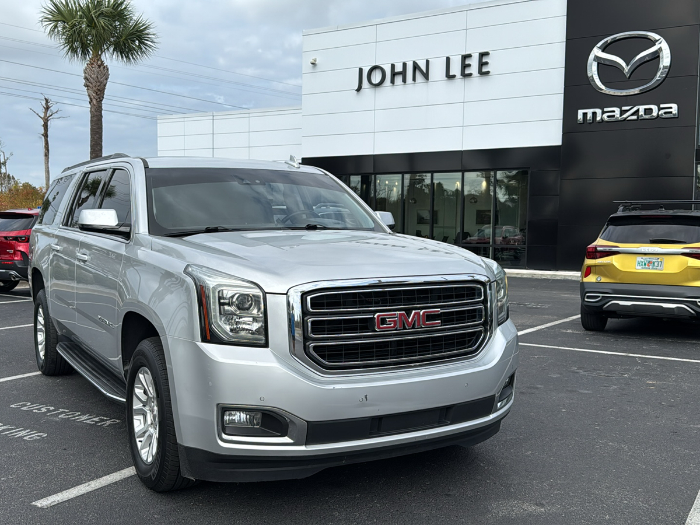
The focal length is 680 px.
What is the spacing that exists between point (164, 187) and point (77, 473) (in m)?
1.87

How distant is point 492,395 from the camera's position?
3654 mm

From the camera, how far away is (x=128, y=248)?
13.7 feet

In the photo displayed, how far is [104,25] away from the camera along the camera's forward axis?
21181 mm

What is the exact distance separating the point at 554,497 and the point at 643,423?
5.89 feet

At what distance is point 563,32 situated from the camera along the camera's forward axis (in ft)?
72.3

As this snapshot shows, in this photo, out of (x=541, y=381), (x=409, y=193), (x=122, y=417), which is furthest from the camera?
(x=409, y=193)

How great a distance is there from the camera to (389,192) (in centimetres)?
2585

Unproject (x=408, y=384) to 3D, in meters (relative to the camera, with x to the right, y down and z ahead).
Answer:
(0.28, 0.59, 3.31)

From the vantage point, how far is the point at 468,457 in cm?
431

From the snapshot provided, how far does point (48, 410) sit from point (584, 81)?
20369 mm

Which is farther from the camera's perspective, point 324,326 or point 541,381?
point 541,381

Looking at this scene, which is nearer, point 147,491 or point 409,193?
point 147,491

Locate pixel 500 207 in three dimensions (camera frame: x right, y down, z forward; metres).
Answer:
(5.18, -1.88, 23.59)

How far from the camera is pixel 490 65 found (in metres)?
23.2

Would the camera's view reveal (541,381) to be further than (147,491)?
Yes

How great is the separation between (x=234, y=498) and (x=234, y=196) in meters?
2.01

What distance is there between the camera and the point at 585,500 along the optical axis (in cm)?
371

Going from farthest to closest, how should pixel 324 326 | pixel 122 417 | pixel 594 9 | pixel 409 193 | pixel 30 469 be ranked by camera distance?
pixel 409 193
pixel 594 9
pixel 122 417
pixel 30 469
pixel 324 326

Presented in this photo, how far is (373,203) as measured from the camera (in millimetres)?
26244

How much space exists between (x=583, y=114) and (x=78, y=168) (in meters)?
18.8

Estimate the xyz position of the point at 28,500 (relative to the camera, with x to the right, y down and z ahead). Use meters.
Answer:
(-1.72, 1.27, 3.60)

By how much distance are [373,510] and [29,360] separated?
5.12m
